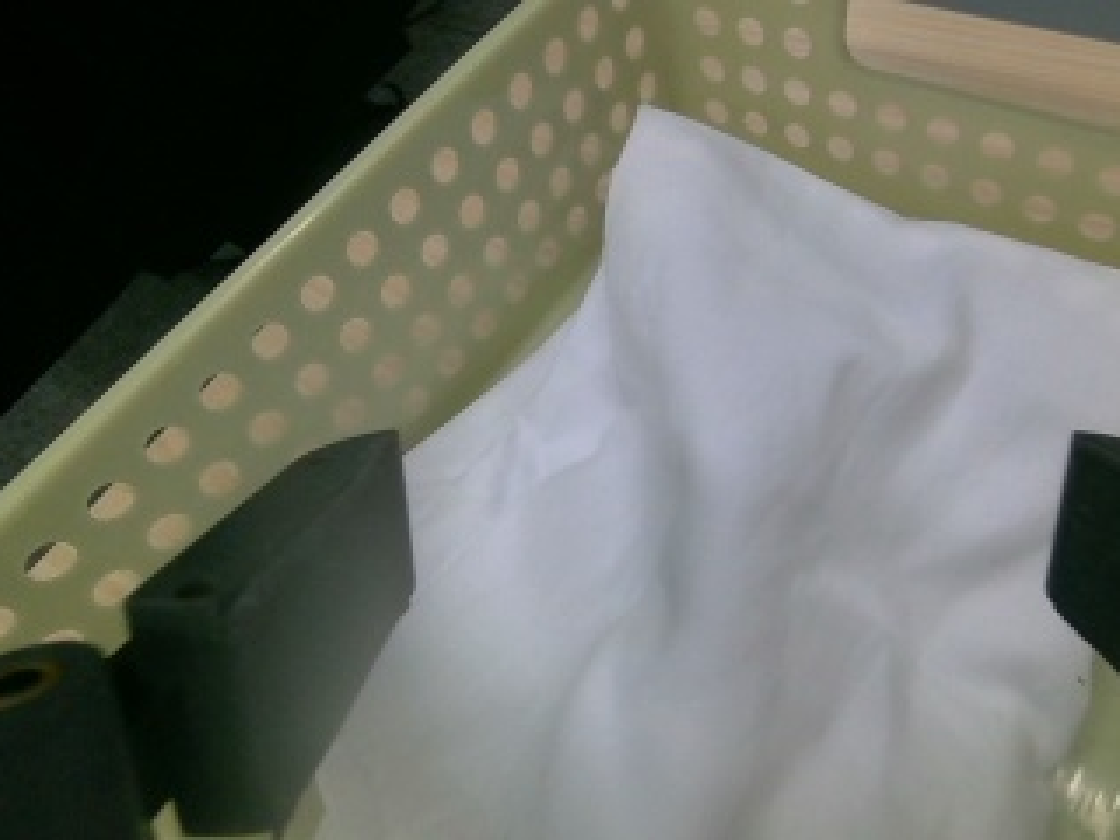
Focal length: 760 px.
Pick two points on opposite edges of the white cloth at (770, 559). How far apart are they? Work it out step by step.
Real size ~ 17.1 cm
Opposite edges: (415, 448), (1089, 660)
Apparent size = sqrt((1089 - 415)**2 + (660 - 448)**2) = 707 px
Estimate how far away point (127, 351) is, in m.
1.190
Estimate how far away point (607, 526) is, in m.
0.174
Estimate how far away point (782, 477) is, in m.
0.143
